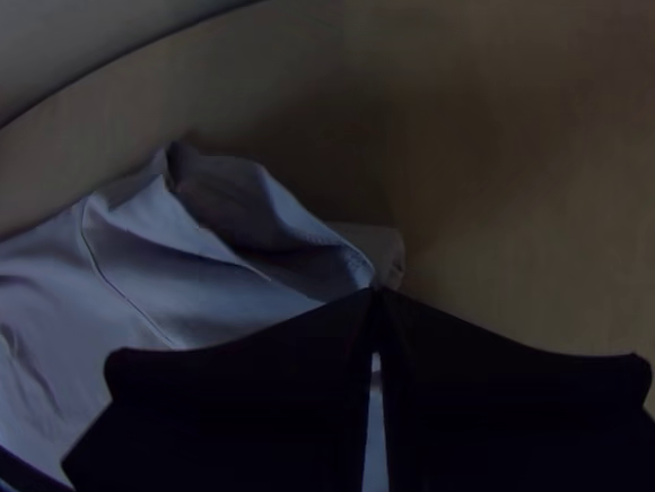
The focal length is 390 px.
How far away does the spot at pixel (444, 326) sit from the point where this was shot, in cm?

about 7.2 centimetres

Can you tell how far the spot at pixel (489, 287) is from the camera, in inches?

about 6.4 inches

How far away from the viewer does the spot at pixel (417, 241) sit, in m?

about 0.172 metres

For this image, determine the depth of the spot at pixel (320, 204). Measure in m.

about 0.185 metres

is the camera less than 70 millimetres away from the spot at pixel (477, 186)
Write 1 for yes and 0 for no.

0

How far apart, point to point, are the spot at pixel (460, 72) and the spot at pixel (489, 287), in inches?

about 4.1 inches

